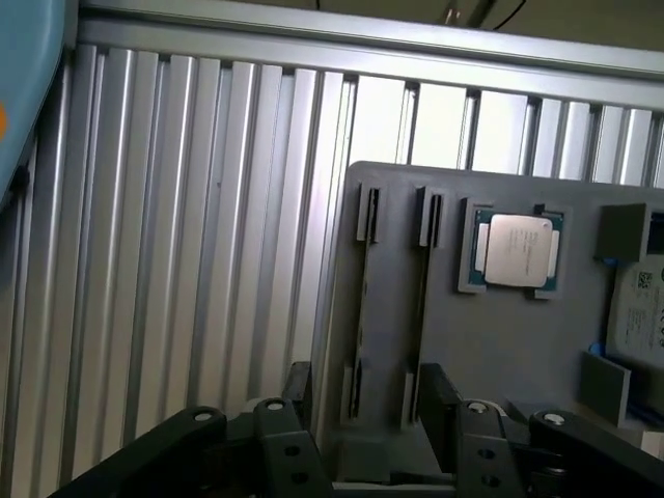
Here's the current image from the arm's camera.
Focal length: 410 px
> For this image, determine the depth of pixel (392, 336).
25.8 centimetres
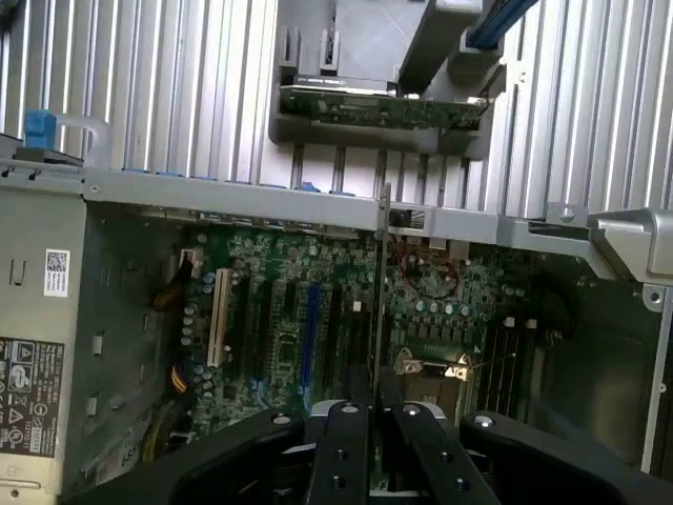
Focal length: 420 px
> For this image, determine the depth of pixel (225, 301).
36.5 centimetres
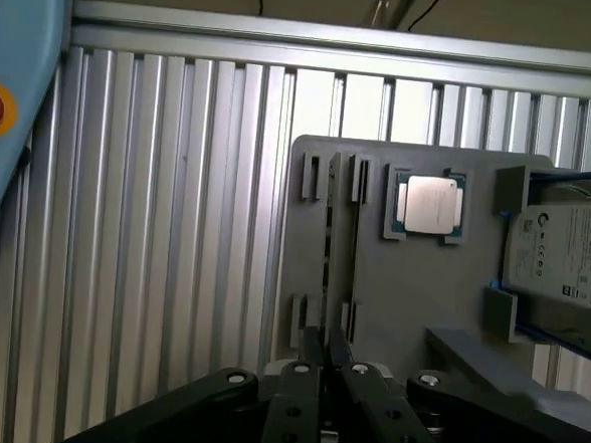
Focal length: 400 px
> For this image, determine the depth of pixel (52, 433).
30.9 centimetres
